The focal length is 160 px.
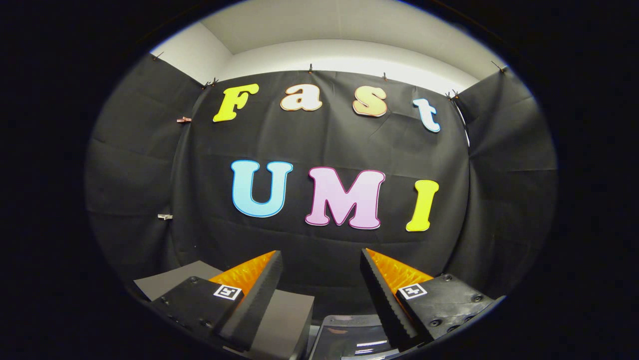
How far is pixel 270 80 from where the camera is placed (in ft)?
2.550

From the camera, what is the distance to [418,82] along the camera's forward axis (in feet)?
2.514

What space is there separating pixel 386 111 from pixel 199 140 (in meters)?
1.129

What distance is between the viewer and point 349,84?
0.772 metres

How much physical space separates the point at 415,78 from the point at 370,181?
95.9cm

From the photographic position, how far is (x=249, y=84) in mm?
777

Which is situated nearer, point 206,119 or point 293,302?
point 293,302

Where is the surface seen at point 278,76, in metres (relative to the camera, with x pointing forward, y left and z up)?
(0.779, 0.282, 0.801)

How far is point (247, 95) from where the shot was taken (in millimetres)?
770

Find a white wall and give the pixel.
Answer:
(344, 53)

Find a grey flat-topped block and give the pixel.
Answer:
(284, 315)

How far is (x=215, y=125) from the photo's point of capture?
30.28 inches

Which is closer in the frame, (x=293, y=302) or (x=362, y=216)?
(x=293, y=302)

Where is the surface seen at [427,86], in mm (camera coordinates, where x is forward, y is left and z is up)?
(765, -745, 818)

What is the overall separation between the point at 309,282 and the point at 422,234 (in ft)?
2.251

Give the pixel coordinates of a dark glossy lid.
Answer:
(349, 340)

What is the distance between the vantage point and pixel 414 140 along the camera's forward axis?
0.761 metres

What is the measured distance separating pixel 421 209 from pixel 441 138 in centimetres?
50.4

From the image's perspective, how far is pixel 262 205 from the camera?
76.0cm
